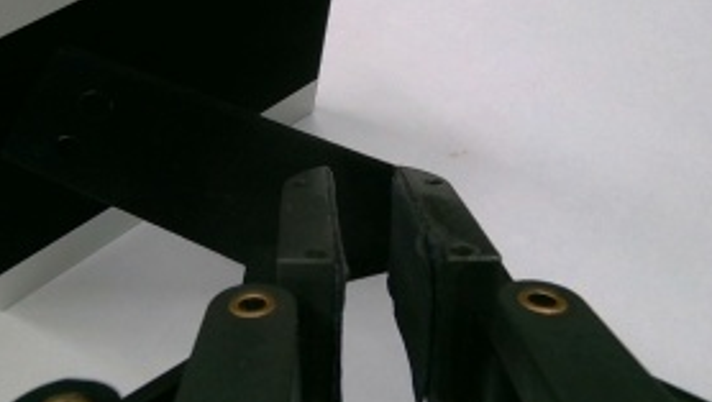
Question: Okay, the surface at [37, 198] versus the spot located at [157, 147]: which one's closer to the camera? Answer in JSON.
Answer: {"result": "spot located at [157, 147]"}

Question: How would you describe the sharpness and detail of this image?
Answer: The image is somewhat soft and grainy, with little detail in the dark areas.

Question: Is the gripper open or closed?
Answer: The gripper is partly open, with a gap between its two jaws.

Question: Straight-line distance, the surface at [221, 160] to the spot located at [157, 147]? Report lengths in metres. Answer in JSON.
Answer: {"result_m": 0.018}

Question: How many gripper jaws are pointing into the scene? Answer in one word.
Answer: Two

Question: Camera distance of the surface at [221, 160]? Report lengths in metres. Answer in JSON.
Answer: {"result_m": 0.146}

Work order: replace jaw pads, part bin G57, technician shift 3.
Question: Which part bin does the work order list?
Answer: Bin G57

